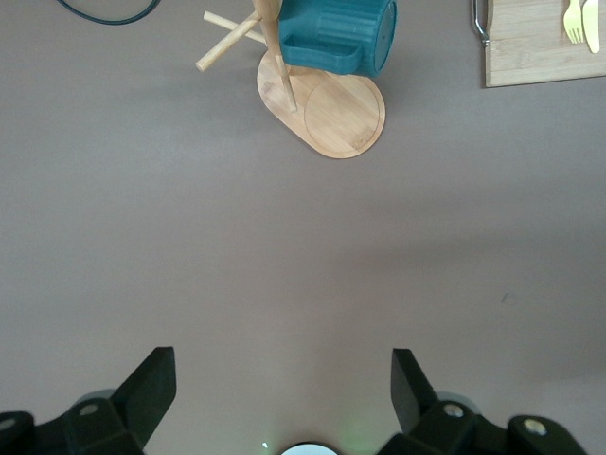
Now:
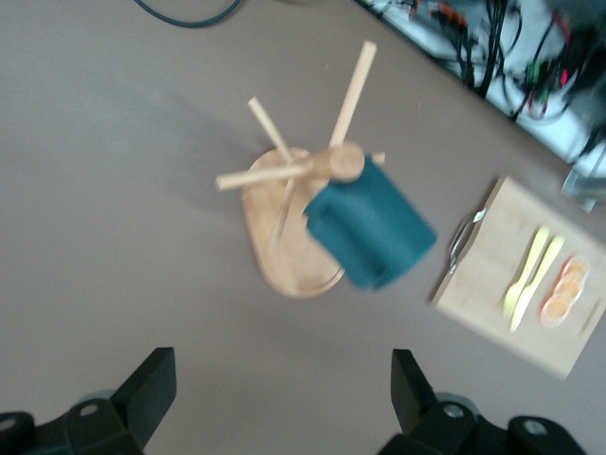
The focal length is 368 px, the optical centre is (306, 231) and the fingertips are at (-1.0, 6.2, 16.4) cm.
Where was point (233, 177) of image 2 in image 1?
[205, 57]
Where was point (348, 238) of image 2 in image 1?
[319, 47]
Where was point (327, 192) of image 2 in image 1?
[283, 27]
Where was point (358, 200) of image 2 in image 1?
[307, 14]
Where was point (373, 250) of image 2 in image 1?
[342, 43]
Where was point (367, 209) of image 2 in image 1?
[318, 15]
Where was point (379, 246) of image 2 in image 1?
[343, 36]
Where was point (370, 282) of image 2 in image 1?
[350, 64]
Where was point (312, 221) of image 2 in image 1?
[284, 53]
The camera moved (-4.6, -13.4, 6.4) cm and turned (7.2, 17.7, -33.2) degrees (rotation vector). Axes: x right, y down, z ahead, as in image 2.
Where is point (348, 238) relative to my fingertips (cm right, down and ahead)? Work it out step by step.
Match in image 1: (319, 47)
Lens distortion: small
Without the rotation = (319, 47) rotated by (-7.2, -17.7, 33.2) degrees = (294, 104)
Parallax in y = 104 - 238 = -134 px
Pixels from centre = 104 - 231 = -127 px
Depth = (focal length * move down - pixels from centre * move ahead) / parallax = (368 * (-13.4) - (-127) * 6.4) / (-134) = (-4931.2 - (-812.8)) / (-134) = -4118.4 / (-134) = 30.7 cm
Right of the camera = (x - centre x) * depth / focal length = (348 - 306) * 30.7 / 368 = 3.5 cm
Down from the camera = (y - centre y) * depth / focal length = (238 - 231) * 30.7 / 368 = 0.6 cm
From the fingertips = (right, down, depth) - fingertips = (3.5, 0.6, 30.7) - (-1.0, 6.2, 16.4) = (4.5, -5.6, 14.3) cm
Would closing now pinch that exact spot? no
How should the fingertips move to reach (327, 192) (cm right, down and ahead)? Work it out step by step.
Match in image 1: (283, 27)
Lens distortion: small
Without the rotation = (283, 27) rotated by (-7.2, -17.7, 33.2) degrees = (277, 67)
Parallax in y = 67 - 192 = -125 px
Pixels from centre = 67 - 231 = -164 px
Depth = (focal length * move down - pixels from centre * move ahead) / parallax = (368 * (-13.4) - (-164) * 6.4) / (-125) = (-4931.2 - (-1049.6)) / (-125) = -3881.6 / (-125) = 31.1 cm
Right of the camera = (x - centre x) * depth / focal length = (327 - 306) * 31.1 / 368 = 1.8 cm
Down from the camera = (y - centre y) * depth / focal length = (192 - 231) * 31.1 / 368 = -3.3 cm
From the fingertips = (right, down, depth) - fingertips = (1.8, -3.3, 31.1) - (-1.0, 6.2, 16.4) = (2.8, -9.5, 14.7) cm
Would closing now pinch that exact spot? no
